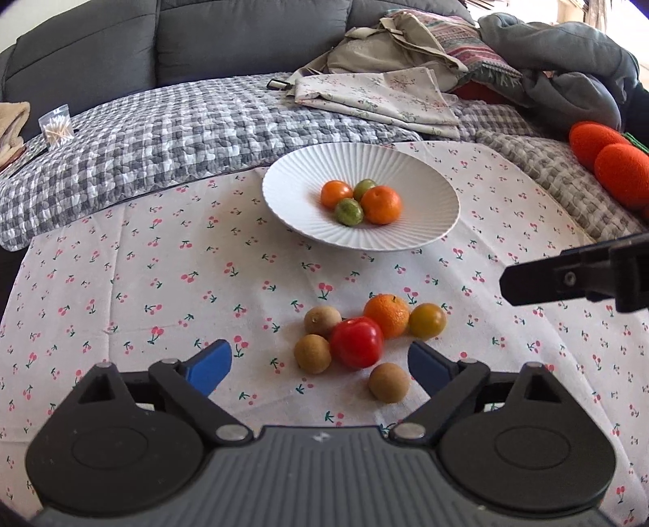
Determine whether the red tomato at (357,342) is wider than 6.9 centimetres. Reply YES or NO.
NO
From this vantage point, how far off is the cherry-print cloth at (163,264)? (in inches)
11.1 inches
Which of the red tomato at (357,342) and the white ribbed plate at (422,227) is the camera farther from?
the white ribbed plate
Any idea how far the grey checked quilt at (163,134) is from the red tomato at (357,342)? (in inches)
15.8 inches
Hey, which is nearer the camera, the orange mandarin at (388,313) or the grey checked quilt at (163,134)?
the orange mandarin
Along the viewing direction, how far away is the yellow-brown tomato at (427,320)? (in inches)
8.8 inches
